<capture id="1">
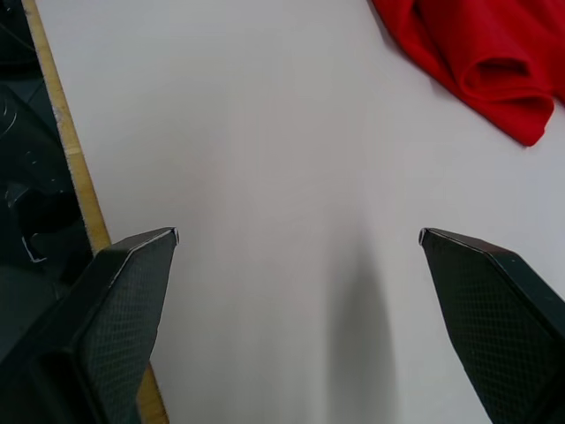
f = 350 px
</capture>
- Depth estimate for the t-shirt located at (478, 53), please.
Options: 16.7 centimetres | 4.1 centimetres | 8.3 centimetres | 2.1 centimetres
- 16.7 centimetres
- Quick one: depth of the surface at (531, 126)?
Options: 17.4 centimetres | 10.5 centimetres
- 17.4 centimetres
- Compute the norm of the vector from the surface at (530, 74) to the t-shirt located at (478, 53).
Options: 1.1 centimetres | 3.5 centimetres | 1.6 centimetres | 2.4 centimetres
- 3.5 centimetres
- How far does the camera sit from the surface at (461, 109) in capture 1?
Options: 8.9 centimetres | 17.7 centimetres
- 17.7 centimetres
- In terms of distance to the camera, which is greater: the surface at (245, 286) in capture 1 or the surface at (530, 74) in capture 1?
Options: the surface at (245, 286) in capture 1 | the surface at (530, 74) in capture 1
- the surface at (530, 74) in capture 1
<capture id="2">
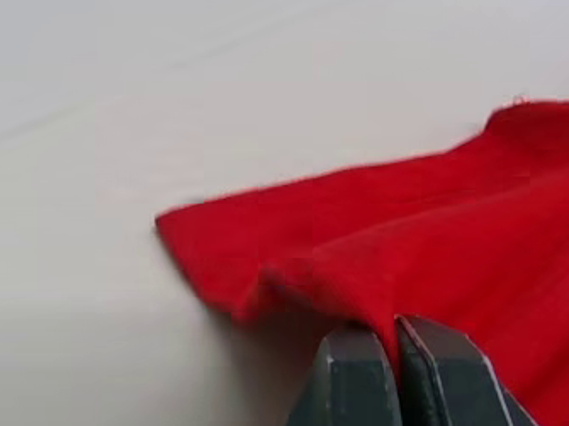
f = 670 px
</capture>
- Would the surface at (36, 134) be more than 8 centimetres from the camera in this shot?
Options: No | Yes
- Yes
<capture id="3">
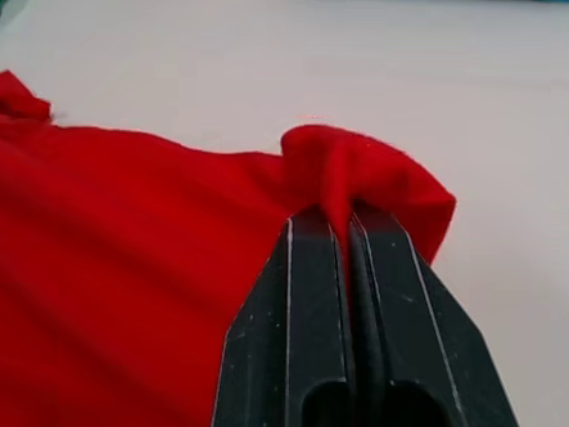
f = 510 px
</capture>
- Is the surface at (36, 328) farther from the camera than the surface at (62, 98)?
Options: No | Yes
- No
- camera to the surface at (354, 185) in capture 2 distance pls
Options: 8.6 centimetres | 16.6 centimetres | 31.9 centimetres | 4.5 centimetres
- 16.6 centimetres
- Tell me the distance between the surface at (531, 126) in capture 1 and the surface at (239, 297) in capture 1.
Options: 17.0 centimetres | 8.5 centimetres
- 17.0 centimetres
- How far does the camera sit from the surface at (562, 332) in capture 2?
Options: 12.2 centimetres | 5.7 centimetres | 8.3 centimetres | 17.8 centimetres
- 12.2 centimetres
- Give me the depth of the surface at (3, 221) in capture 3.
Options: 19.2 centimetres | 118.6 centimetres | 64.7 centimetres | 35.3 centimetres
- 19.2 centimetres
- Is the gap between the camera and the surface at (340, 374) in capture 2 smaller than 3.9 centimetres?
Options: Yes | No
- No
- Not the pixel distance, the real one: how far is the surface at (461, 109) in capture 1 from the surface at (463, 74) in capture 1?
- 1.7 centimetres
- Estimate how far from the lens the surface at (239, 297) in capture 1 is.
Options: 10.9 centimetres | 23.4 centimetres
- 10.9 centimetres
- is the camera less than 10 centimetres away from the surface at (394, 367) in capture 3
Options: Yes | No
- Yes
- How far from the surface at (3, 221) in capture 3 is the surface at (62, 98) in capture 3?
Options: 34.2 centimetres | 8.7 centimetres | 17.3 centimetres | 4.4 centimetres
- 17.3 centimetres
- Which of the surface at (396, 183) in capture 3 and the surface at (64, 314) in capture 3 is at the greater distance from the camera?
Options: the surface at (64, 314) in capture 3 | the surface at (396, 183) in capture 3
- the surface at (64, 314) in capture 3
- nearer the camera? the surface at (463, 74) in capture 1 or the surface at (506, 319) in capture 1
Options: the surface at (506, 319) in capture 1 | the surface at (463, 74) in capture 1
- the surface at (506, 319) in capture 1
